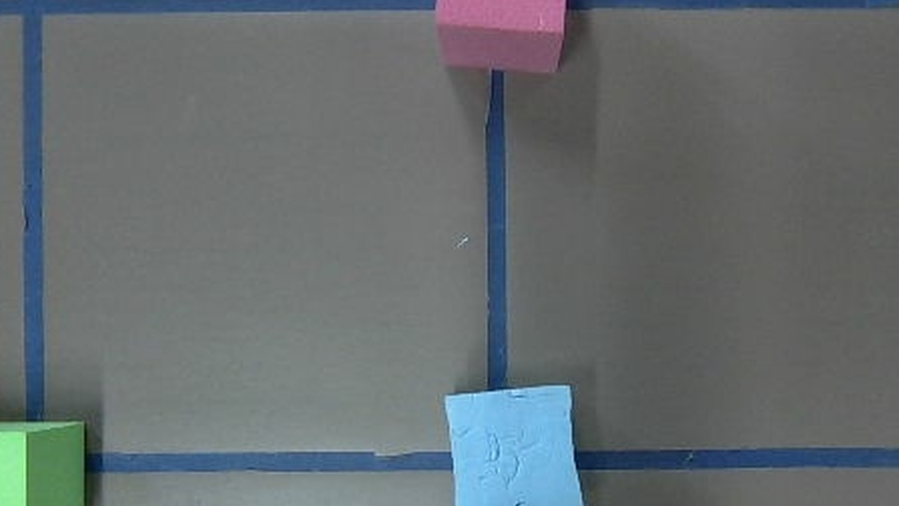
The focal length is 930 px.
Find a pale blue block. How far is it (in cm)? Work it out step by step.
Position in the image: (512, 436)
Edges: (455, 460), (573, 450)
Span in pixels = sqrt((573 - 455)**2 + (460 - 450)**2) = 118 px
True span ~ 5.4 cm
Distance from the camera = focal length * true span / span in pixels = 930 * 5.4 / 118 = 42.6 cm
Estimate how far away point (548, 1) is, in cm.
42.6
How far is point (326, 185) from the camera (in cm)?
48.7
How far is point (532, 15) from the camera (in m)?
0.427
